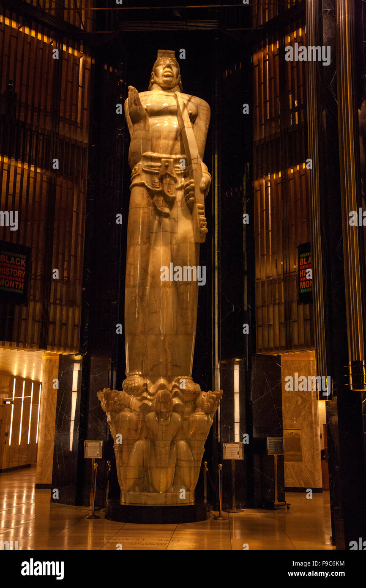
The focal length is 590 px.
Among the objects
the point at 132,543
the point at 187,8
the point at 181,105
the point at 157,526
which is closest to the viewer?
the point at 132,543

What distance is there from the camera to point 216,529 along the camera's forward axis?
10969mm

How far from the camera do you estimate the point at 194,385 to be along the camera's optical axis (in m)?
12.4

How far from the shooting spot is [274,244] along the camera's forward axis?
15984mm

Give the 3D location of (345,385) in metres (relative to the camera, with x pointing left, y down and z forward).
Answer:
(-2.36, 1.33, 8.64)

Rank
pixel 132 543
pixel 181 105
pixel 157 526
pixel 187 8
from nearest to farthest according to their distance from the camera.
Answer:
1. pixel 132 543
2. pixel 157 526
3. pixel 181 105
4. pixel 187 8

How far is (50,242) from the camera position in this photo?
52.2 ft

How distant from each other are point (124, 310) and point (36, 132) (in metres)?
5.73

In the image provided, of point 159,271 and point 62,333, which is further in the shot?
point 62,333

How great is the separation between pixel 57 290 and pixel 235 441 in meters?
6.09

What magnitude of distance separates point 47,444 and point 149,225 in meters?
8.22

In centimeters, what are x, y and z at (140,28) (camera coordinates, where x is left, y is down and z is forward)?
(114, -722, 1612)

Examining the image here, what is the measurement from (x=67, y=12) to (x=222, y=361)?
10798mm

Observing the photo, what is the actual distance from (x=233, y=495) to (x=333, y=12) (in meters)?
9.74

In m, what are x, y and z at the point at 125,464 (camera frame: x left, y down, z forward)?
(1.16, 3.44, 11.95)

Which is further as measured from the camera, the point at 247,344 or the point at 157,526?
the point at 247,344

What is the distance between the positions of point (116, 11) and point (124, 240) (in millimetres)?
6802

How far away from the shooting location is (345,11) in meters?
9.38

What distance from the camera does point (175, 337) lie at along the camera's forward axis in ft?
41.9

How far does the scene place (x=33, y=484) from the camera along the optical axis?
18766mm

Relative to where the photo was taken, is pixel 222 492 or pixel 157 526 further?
pixel 222 492

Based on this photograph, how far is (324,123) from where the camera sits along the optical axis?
9.56 meters
